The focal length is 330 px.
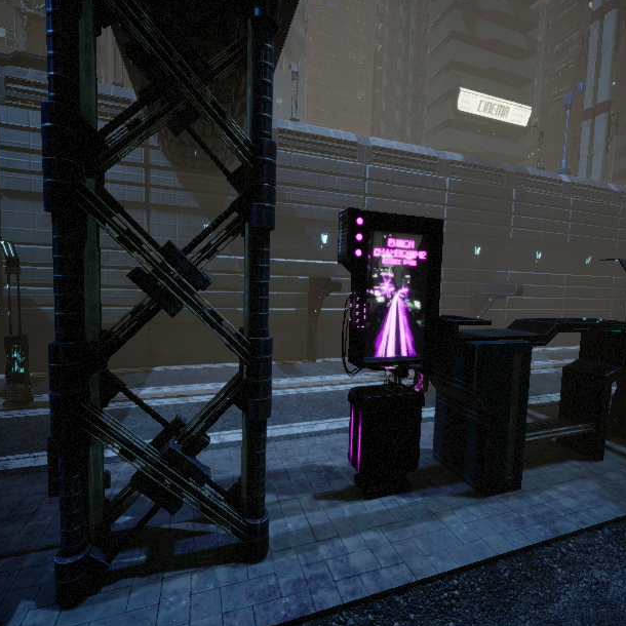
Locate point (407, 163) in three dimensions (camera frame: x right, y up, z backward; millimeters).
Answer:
(6194, 9755, -21227)

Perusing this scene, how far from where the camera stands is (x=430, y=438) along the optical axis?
9.98 m

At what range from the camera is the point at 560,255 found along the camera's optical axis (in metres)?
26.0

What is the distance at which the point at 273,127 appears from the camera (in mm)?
18341

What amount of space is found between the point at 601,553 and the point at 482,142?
40689 mm

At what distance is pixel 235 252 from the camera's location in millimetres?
18130

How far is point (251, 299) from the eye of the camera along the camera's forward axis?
518cm

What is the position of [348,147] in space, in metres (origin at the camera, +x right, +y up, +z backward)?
(2.16, 10.12, -19.85)

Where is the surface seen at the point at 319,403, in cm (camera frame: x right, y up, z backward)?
(25, -347, -1263)

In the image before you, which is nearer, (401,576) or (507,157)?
(401,576)

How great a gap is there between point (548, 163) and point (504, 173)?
32.6 metres

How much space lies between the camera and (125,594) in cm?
485

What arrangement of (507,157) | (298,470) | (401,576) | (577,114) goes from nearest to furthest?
(401,576) < (298,470) < (507,157) < (577,114)

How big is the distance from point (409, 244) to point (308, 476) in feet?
19.2

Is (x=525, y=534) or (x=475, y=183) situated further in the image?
(x=475, y=183)

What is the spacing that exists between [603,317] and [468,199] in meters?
17.4

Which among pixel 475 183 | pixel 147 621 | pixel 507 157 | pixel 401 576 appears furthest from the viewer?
pixel 507 157

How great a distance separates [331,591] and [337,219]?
17620mm

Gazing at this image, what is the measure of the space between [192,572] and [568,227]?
1267 inches

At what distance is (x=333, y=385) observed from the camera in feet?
49.4

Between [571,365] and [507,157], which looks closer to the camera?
[571,365]

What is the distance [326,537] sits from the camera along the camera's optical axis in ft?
19.7

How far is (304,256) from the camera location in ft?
63.6
